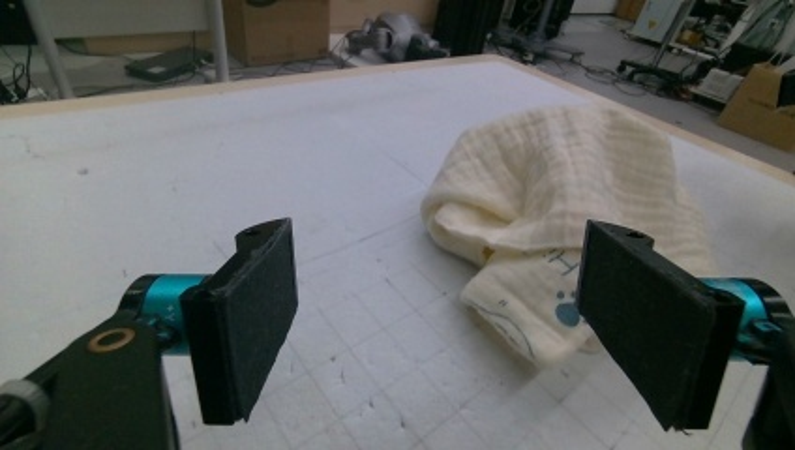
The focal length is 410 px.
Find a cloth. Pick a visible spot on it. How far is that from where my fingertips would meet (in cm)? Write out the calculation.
Where the fingertips would meet: at (432, 252), depth ≈ 11.4 cm
Cloth: at (561, 205), depth ≈ 19.2 cm
Ahead = object depth − fingertip depth = 19.2 − 11.4 = 7.8 cm
Right of the fingertips ≈ 6.8 cm
Down from the fingertips ≈ -1.7 cm
Total distance = √(ahead² + right² + down²) = √(7.8² + 6.8² + (-1.7)²) = 10.5 cm
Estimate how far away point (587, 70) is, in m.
3.18
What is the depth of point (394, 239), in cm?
24.1
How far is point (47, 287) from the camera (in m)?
0.18
